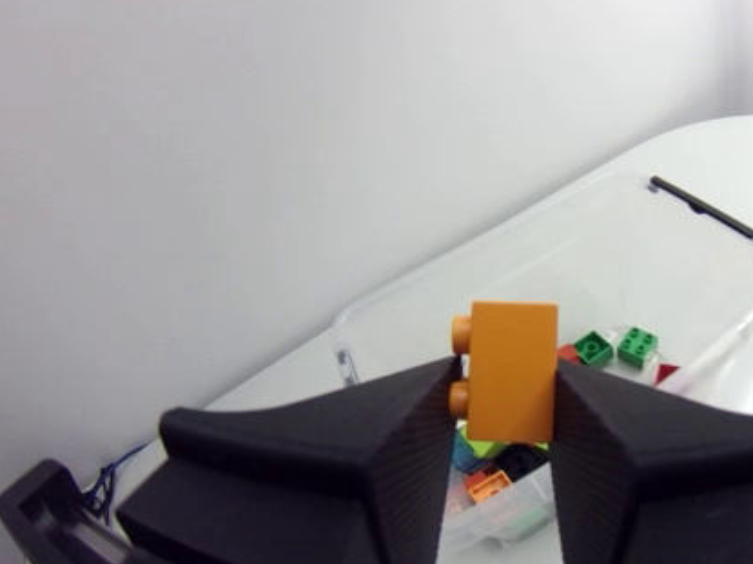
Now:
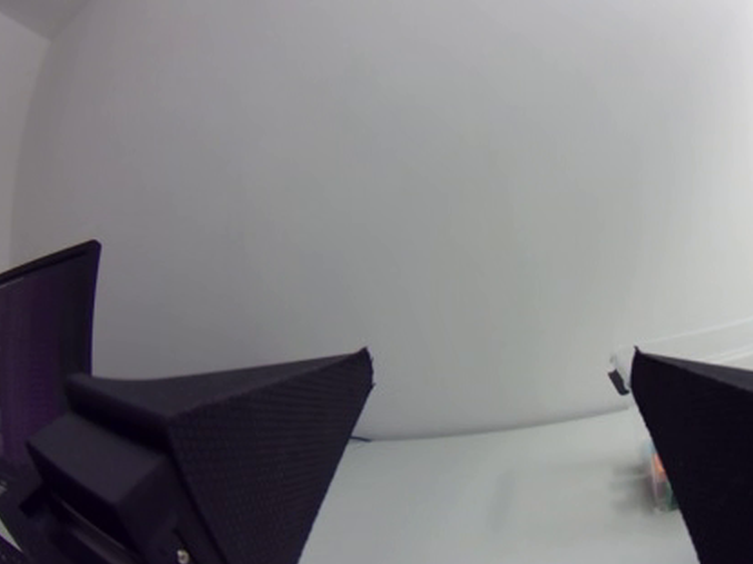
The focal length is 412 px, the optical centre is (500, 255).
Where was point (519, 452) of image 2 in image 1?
hidden
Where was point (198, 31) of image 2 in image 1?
out of view
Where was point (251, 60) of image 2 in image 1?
out of view
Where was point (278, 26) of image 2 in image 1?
out of view
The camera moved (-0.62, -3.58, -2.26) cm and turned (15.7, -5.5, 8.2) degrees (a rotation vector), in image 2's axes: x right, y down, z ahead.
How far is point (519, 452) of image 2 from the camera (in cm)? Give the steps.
In image 1: hidden, so can't triangulate
Depth: about 63.6 cm
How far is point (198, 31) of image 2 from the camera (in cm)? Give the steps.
In image 1: out of view, so can't triangulate
Depth: about 82.0 cm
